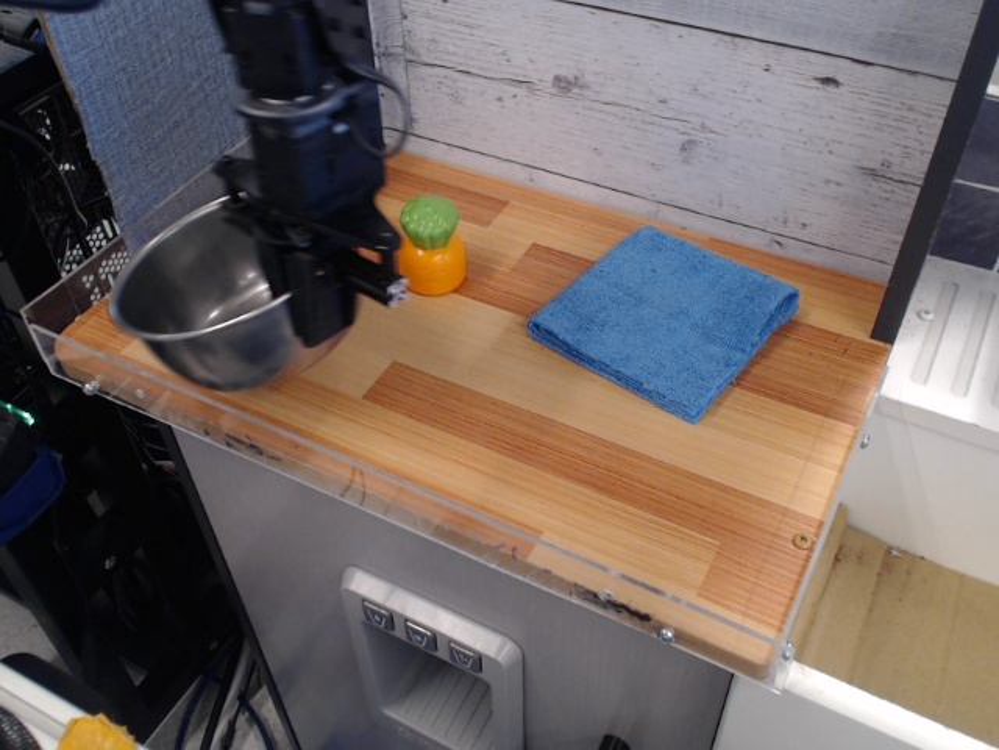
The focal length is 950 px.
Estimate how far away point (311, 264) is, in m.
0.37
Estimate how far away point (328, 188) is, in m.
0.37
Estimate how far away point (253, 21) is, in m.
0.33
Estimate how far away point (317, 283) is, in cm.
37.8
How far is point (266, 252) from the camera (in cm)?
39.1
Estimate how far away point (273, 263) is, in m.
0.39
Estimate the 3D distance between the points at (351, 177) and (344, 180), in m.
0.004
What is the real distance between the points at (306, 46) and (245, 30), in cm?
2.2
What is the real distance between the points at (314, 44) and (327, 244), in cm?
7.7
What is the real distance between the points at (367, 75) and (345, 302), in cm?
9.5
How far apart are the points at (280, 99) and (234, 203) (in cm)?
8.1
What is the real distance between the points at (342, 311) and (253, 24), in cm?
12.6
